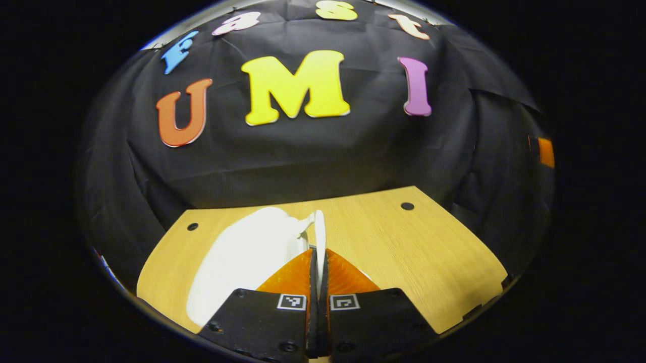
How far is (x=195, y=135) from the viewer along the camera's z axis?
1.387 ft

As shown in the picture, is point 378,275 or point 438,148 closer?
point 378,275

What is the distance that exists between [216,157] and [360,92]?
21.72 inches

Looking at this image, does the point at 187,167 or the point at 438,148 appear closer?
the point at 187,167

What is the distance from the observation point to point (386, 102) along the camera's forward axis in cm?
45.0

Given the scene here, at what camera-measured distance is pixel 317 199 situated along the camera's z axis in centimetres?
60.6

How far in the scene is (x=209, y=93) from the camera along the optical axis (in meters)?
0.372

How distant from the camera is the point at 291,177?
0.545 metres

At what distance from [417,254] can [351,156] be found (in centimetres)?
40.4

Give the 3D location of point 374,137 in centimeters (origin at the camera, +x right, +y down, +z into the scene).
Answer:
(18.0, -17.7, 50.6)

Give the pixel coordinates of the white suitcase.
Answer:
[242,261]

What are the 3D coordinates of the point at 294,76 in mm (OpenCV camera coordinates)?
(-86, -383, 393)

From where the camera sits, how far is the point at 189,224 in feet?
1.498

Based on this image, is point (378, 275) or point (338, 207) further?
point (338, 207)

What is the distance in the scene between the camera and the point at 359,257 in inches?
13.75

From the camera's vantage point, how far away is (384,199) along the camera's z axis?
1.890 ft

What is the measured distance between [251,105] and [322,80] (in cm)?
24.2

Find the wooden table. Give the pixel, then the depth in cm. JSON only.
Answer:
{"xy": [404, 252], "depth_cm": 33.7}

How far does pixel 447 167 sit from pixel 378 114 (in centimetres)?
44.0
